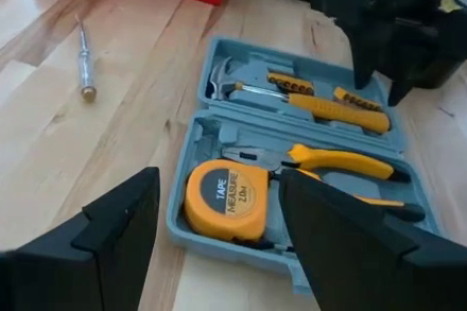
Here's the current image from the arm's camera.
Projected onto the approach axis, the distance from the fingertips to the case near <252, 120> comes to 19.2cm.
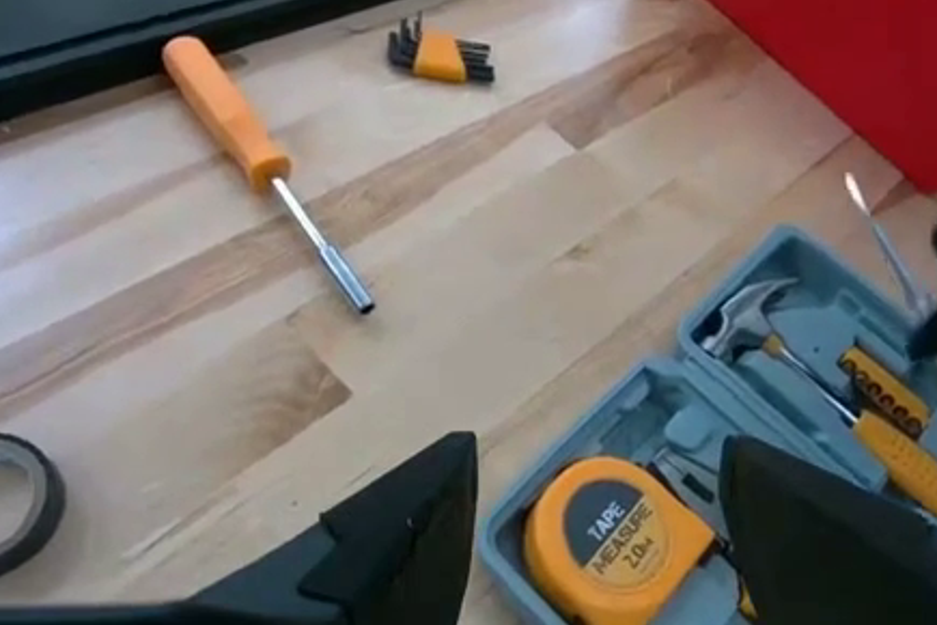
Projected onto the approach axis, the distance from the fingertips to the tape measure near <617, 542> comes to 11.5cm.
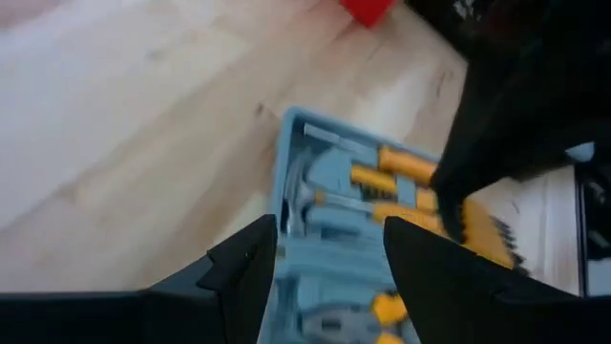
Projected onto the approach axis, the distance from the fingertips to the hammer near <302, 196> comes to 12.1cm.
